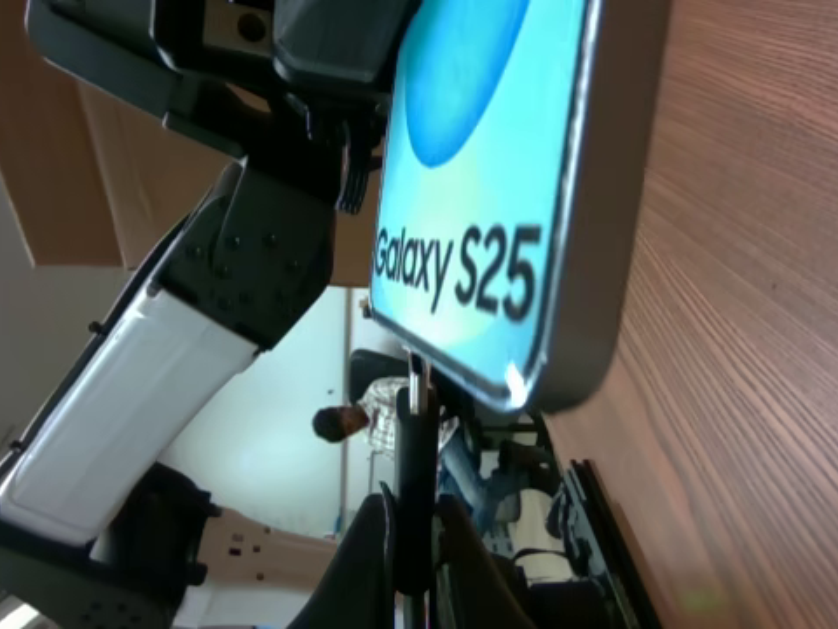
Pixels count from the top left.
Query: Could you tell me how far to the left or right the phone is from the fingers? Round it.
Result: Something like 1 cm to the right.
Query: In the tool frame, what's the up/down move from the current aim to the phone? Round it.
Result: Around 7 cm up, I think.
